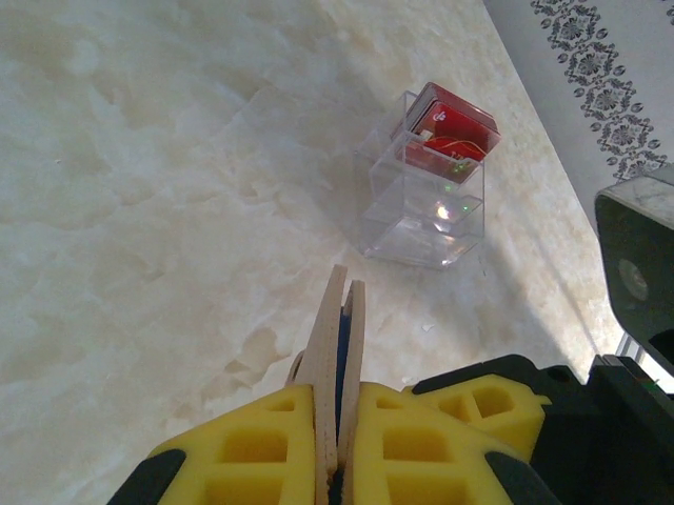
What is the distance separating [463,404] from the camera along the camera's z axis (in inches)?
4.89

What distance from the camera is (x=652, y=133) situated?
0.599m

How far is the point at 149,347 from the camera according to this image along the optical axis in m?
0.221

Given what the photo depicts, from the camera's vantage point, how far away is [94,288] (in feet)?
0.698

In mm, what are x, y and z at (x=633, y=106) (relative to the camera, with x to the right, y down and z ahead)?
(446, -219, 602)

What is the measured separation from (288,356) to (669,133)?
2.128 ft

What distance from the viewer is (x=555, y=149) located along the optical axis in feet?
2.184

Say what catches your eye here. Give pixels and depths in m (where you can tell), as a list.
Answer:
- tan card holder (339, 316): 0.098 m
- clear plastic box (421, 210)

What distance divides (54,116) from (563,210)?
0.609 meters

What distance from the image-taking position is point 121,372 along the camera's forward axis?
21.0 centimetres

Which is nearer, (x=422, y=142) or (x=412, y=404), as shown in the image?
(x=412, y=404)

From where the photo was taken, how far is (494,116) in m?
0.541

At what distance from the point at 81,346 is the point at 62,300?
2.5 cm

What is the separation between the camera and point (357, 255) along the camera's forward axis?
1.080 feet

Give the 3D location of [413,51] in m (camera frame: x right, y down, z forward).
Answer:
(0.094, -0.231, 0.463)

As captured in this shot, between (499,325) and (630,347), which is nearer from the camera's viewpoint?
(499,325)

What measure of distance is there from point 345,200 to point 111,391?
21.2 cm

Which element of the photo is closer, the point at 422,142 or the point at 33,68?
the point at 33,68
